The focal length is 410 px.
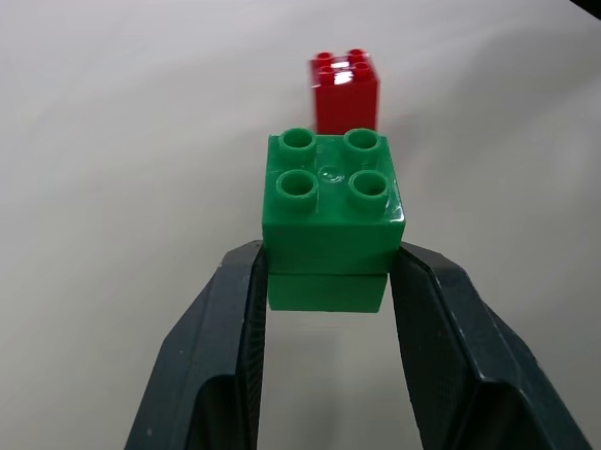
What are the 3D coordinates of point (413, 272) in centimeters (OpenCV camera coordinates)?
(2.3, 1.0, 8.4)

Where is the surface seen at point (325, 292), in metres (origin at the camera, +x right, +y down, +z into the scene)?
(0.006, 0.017, 0.104)

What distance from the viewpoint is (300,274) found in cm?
10.1

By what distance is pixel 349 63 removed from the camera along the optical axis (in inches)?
7.74

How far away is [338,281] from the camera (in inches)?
4.00

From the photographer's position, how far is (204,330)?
0.065 meters

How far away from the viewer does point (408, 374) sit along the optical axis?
8.2cm

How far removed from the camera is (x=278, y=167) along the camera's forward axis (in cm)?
10.2

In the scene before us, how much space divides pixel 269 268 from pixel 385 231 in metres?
0.030

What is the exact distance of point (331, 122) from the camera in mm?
199

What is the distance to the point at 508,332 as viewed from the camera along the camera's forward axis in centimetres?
6.4

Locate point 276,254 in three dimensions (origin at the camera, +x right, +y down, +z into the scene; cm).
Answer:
(-0.6, 0.7, 9.7)

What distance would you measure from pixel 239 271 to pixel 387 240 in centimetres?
3.4

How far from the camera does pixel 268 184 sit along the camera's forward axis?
0.320 ft

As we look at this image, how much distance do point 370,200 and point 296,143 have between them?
30 millimetres
